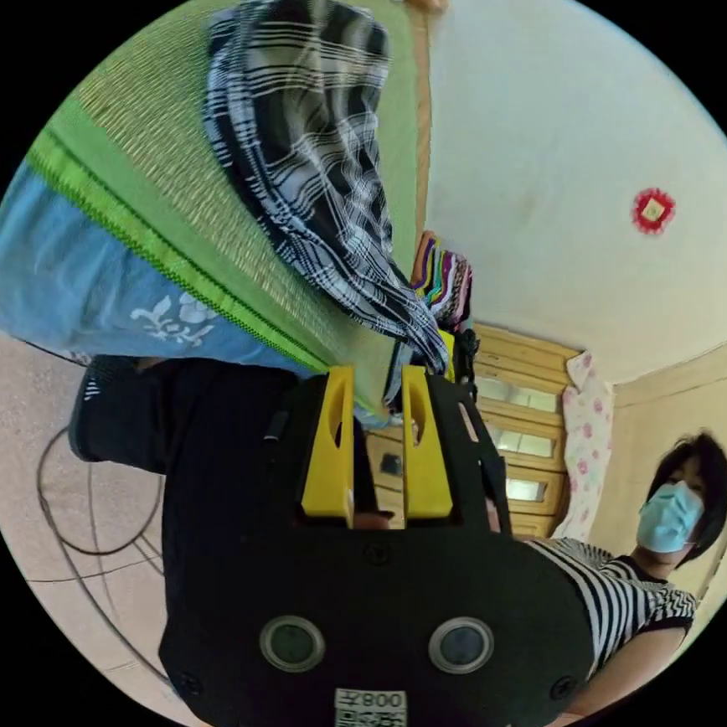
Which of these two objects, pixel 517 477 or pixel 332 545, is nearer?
pixel 332 545

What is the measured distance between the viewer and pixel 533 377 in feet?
6.25

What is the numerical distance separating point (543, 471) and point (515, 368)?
1035 millimetres

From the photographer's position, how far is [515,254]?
1.20m

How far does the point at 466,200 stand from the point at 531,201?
339mm

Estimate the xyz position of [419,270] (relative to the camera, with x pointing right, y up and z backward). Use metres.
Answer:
(0.291, 0.497, -1.190)

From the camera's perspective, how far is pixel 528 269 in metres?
1.26

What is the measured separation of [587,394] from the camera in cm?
160.4

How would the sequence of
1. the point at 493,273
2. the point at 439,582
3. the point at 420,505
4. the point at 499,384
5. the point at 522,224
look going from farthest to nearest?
1. the point at 499,384
2. the point at 493,273
3. the point at 522,224
4. the point at 420,505
5. the point at 439,582

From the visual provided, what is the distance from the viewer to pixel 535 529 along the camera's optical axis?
150.6 cm

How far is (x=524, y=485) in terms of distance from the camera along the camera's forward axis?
66.29 inches

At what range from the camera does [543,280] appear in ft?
4.18

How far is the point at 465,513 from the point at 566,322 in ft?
7.44

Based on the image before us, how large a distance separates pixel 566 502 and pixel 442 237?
2495 millimetres

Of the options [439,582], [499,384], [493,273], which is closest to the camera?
[439,582]

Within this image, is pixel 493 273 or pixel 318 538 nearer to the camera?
pixel 318 538

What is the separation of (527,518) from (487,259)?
7.460 feet

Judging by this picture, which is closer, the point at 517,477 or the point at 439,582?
the point at 439,582

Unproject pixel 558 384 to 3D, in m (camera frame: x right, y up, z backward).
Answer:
(1.864, -0.179, -1.788)

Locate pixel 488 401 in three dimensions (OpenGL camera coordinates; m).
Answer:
(1.168, -0.345, -1.999)

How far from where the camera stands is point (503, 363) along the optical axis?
6.664ft

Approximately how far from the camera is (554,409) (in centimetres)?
175.8

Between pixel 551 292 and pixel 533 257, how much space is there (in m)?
0.40
